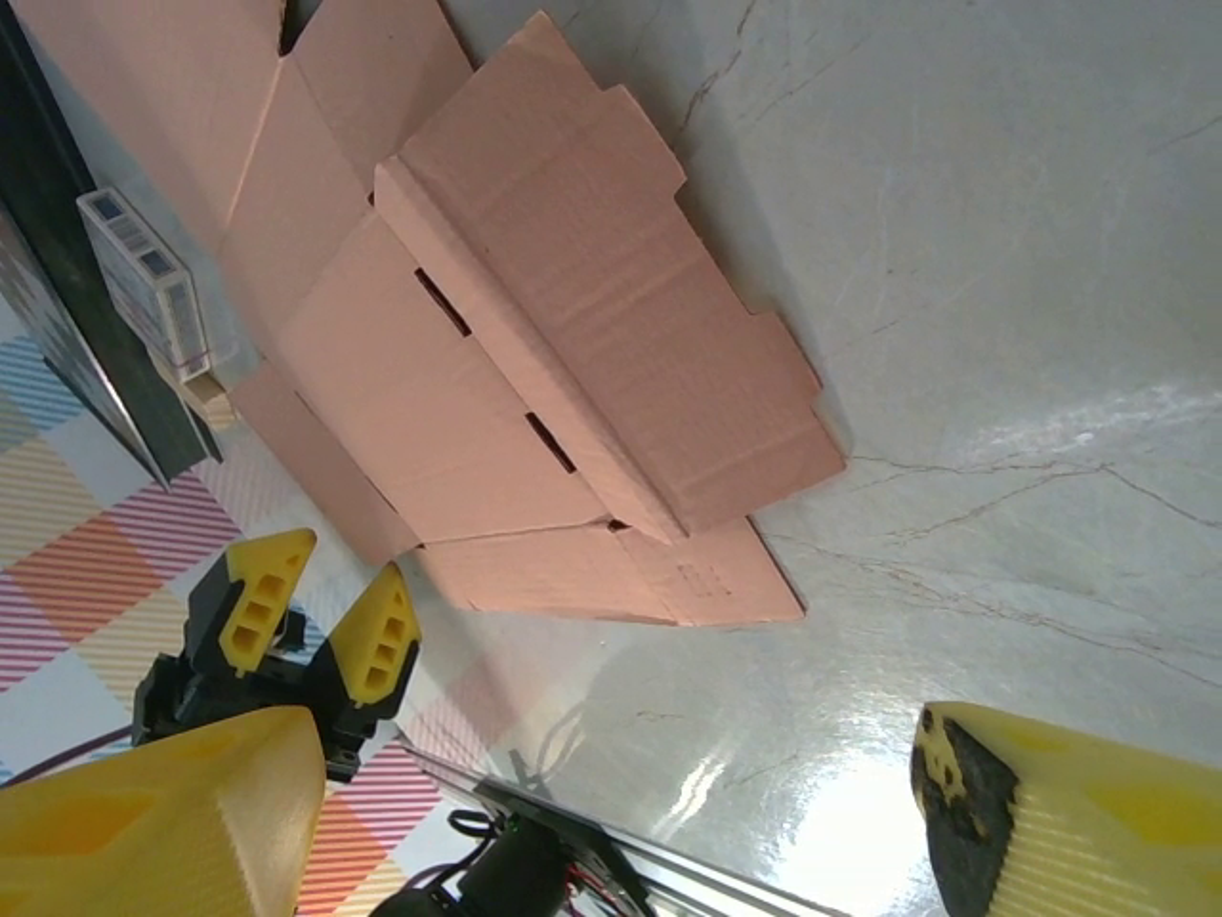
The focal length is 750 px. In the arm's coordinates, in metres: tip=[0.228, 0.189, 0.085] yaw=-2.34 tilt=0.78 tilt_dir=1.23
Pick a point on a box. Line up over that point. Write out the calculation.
Box: at (518, 365)
Where the gripper would land: (896, 435)
Error right in the picture ≈ -0.074 m
Error up in the picture ≈ -0.008 m, ignoring height (the point only appears above the landing spot because of the viewpoint)
Picture right, in the arm's axes = (cos(yaw), sin(yaw)) = (cos(-2.34), sin(-2.34)) = (-0.696, -0.718)
Picture up, in the arm's axes = (-sin(yaw), cos(yaw)) = (0.718, -0.696)
Move = error right × picture right + error up × picture up = -0.074 × (-0.696, -0.718) + (-0.008) × (0.718, -0.696) = (0.046, 0.059) m
Target = tip + move = (0.228, 0.189) + (0.046, 0.059) = (0.274, 0.248) m
Length of the move = √(0.046² + 0.059²) = 0.075 m
Lined up already (within 0.02 m)? 0.075 ≥ 0.02, so no
